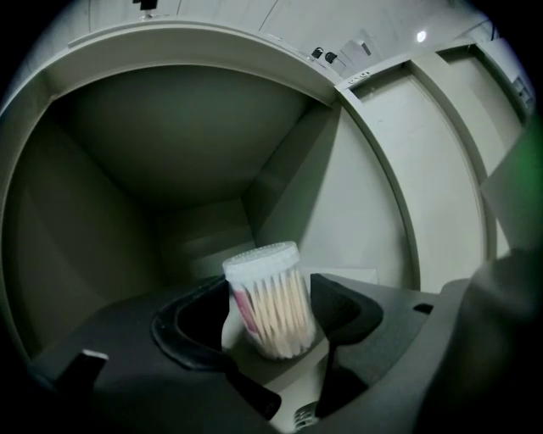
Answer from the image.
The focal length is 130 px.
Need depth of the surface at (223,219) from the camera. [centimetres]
40.4 cm
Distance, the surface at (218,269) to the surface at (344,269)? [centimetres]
34.3 cm
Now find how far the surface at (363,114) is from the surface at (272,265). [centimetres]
15.1 cm
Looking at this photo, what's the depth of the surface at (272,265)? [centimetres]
7.2 cm
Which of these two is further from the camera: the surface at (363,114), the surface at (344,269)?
the surface at (344,269)
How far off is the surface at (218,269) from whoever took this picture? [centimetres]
35.9 cm
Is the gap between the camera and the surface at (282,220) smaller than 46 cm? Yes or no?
yes
